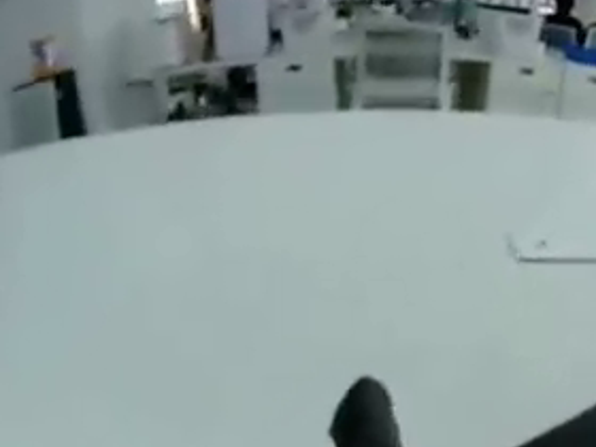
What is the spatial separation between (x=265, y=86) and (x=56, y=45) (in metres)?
1.235

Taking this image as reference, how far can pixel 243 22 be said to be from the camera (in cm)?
213.2

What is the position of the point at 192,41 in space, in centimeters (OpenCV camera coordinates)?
(-59.9, -100.0, 230.5)

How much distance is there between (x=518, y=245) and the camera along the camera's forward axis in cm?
41.5

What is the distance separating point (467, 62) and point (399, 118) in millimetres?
1713

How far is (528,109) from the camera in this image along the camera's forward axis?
2064 mm

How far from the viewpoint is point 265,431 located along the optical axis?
260 mm

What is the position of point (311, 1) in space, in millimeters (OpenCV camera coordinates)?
(90, -2997, 5576)

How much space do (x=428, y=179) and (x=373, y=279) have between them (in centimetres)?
24.3

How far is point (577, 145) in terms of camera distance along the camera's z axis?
0.699 meters

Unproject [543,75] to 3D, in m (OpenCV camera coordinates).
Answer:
(1.209, -0.795, 1.975)

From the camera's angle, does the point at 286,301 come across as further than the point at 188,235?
No

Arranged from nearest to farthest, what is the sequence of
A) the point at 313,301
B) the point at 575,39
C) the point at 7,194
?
the point at 313,301
the point at 7,194
the point at 575,39

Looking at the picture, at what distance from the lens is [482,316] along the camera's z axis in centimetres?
33.2

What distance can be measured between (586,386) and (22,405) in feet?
1.394

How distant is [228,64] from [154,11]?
1.125m

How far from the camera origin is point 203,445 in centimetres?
25.3

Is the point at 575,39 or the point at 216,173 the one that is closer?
the point at 216,173

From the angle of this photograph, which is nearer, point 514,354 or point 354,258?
point 514,354

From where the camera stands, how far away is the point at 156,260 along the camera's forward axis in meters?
0.466

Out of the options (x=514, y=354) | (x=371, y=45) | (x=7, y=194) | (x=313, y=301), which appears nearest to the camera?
(x=514, y=354)

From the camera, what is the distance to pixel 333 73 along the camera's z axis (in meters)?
2.134

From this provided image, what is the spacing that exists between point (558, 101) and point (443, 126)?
166.4 centimetres
